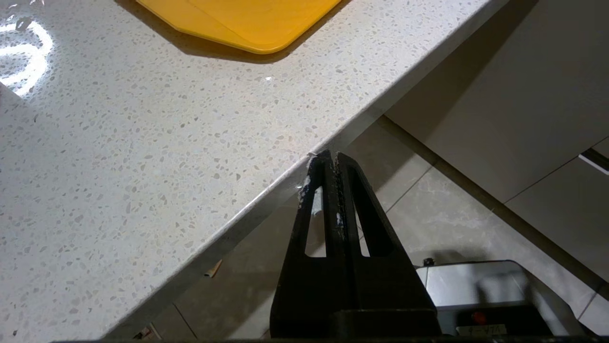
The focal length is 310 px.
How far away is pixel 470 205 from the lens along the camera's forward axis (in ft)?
3.449

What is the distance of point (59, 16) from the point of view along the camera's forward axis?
29.8cm

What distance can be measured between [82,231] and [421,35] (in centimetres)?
29.6

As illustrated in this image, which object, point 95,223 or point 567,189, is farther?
point 567,189

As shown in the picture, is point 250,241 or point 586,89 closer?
point 586,89

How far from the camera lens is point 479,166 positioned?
0.918 m

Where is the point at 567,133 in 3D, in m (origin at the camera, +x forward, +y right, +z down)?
(0.644, 0.548, -0.085)

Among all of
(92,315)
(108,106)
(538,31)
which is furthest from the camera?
(538,31)

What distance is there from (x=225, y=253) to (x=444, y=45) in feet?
0.810

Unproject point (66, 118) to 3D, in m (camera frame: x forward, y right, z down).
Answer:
(0.244, -0.190, -0.044)

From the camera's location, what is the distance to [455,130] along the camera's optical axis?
89.3cm

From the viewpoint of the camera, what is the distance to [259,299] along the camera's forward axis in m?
0.936

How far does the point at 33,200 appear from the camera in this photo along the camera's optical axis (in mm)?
214

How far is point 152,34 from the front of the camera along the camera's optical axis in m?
0.279

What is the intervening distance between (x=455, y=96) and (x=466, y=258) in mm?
508

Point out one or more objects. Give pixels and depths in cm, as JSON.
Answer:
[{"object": "counter", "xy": [142, 156], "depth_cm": 22.5}]

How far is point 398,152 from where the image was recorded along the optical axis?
1156mm

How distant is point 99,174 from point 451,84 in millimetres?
805
